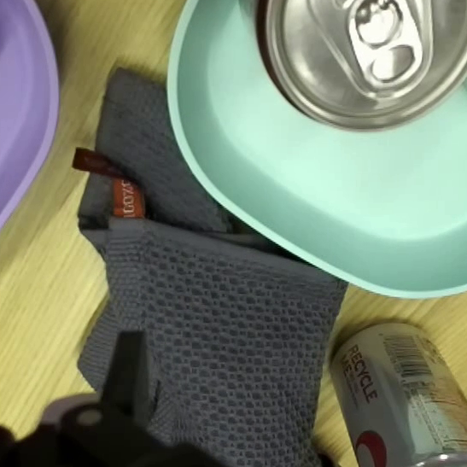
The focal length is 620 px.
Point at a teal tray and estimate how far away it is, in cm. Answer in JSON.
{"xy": [415, 230], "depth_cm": 29.7}
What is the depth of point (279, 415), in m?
0.289
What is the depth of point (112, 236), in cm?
27.2
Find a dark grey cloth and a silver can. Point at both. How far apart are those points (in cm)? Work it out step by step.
Dark grey cloth: pixel (234, 341), depth ≈ 27.9 cm
Silver can: pixel (406, 400), depth ≈ 27.0 cm
Difference in the image plane ≈ 7.8 cm
Depth difference = 27.9 − 27.0 = 0.9 cm
Straight-line distance = √(difference in the image plane² + depth difference²) = √(7.8² + 0.9²) = 7.9 cm
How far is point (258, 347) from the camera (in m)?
0.282
